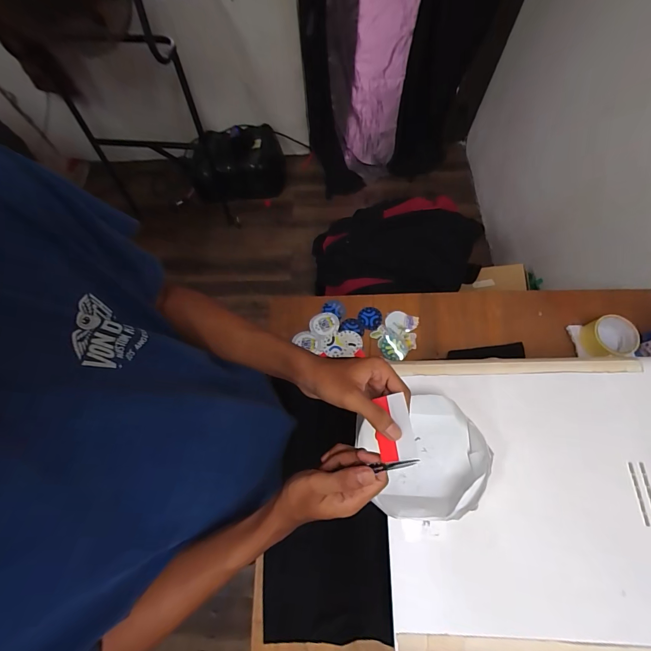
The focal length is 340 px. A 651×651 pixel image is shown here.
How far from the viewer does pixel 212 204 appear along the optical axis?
189.1 cm

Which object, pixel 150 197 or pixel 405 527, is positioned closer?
pixel 405 527

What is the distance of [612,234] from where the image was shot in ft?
5.089

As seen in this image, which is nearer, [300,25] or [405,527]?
[405,527]

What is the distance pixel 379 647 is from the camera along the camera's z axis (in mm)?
576

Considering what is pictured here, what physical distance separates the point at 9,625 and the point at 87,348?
18.1 cm

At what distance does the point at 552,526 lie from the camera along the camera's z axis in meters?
0.469

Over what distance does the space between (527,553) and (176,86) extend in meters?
1.786

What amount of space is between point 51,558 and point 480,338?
0.751 metres

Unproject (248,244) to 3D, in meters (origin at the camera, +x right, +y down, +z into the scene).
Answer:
(-0.423, -0.441, 1.831)

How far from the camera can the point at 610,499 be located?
18.97 inches

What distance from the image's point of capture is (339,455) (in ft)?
1.260

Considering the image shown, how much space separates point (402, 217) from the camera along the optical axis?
3.233 feet

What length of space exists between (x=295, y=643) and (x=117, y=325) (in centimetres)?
64.3

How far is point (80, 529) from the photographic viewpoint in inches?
10.17

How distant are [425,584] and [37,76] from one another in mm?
2128

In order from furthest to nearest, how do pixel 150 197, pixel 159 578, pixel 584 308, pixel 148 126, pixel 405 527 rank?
pixel 150 197, pixel 148 126, pixel 584 308, pixel 405 527, pixel 159 578

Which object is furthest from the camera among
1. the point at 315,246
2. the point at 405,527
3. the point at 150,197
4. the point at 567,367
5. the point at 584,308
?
the point at 150,197

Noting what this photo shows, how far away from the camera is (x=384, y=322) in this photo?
2.532 ft

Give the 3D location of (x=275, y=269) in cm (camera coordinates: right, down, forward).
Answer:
(-25.0, -28.1, 168.9)

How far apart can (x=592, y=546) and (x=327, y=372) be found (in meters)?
0.449

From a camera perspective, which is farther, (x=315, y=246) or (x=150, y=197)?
(x=150, y=197)

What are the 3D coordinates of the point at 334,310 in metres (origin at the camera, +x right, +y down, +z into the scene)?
(0.021, -0.037, 0.791)
